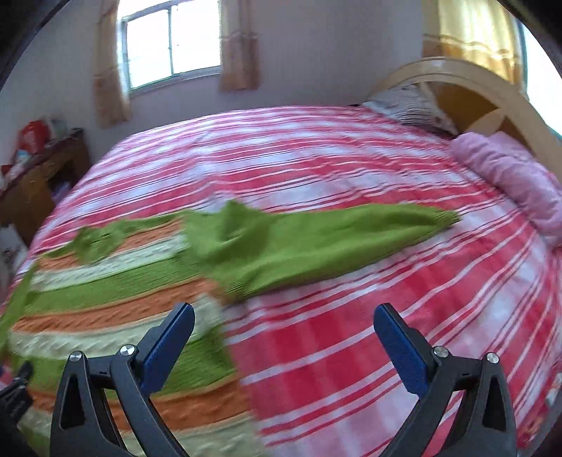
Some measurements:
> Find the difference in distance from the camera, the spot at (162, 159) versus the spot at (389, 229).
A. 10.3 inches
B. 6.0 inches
A
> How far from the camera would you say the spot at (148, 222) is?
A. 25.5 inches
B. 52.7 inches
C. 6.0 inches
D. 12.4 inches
D
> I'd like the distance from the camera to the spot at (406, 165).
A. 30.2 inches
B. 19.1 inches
B
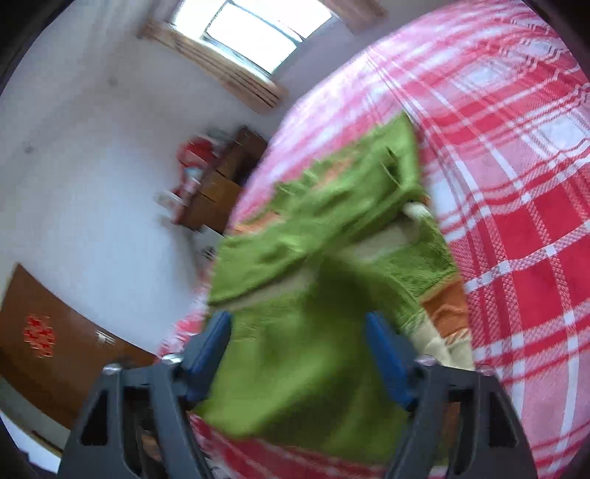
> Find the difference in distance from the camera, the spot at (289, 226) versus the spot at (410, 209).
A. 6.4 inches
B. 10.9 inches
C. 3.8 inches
A
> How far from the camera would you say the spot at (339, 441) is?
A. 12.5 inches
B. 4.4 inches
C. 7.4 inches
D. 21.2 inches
B
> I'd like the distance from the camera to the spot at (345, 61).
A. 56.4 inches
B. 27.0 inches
A
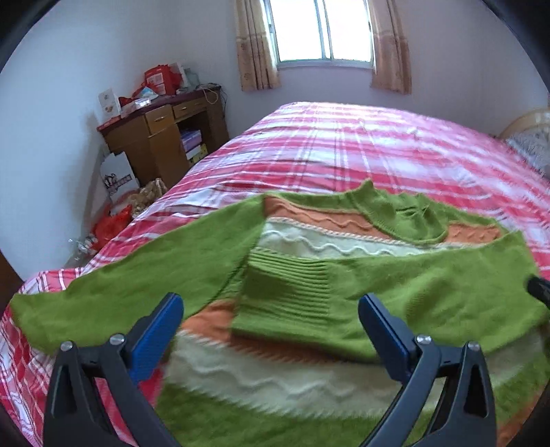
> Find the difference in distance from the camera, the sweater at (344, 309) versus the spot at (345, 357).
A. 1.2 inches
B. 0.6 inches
A
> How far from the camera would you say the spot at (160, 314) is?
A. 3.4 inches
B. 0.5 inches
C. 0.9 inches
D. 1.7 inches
A
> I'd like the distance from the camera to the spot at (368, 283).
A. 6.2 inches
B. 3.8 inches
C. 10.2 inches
A
